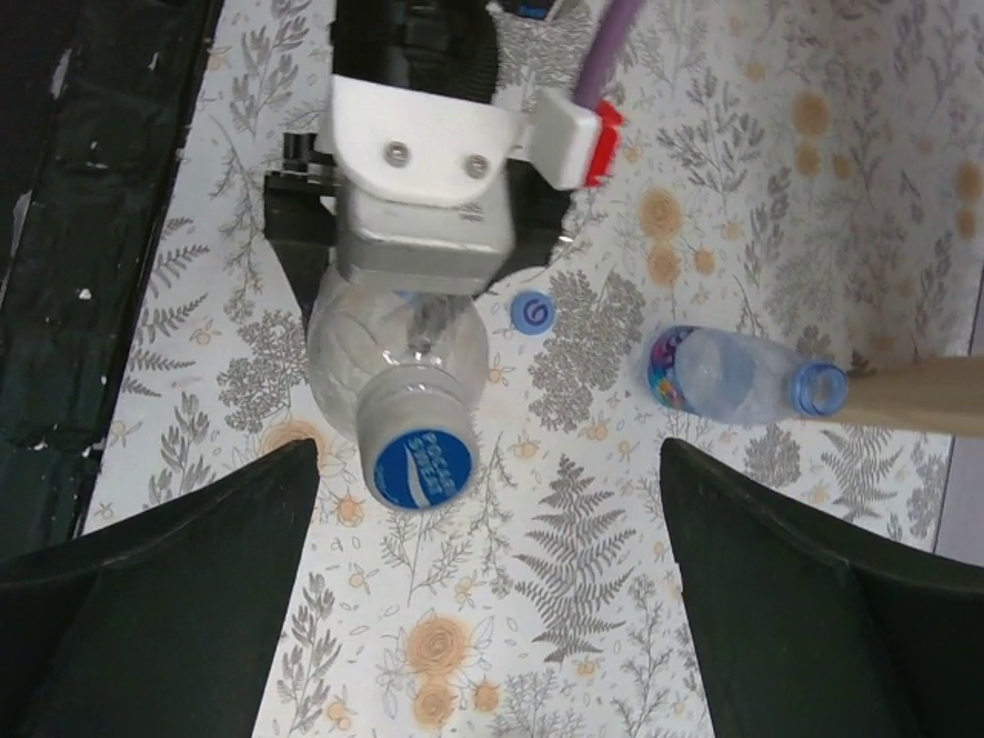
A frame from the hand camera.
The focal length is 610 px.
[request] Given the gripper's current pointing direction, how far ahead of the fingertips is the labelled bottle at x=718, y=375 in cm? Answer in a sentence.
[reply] For the fingertips to be even with the labelled bottle at x=718, y=375, the arm must advance 16.3 cm.
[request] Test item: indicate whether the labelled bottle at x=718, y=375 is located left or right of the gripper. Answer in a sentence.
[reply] Relative to my fingers, the labelled bottle at x=718, y=375 is on my right.
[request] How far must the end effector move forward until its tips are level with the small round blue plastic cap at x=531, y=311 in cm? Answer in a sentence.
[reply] Looking down the gripper's axis, the fingertips are behind the small round blue plastic cap at x=531, y=311 by 23.3 cm.
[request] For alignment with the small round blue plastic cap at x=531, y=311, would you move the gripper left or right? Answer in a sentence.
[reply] For alignment with the small round blue plastic cap at x=531, y=311, the direction of travel is right.
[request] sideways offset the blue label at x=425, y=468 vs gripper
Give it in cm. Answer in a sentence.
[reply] The side offset from the fingertips to the blue label at x=425, y=468 works out to 1.5 cm to the left.
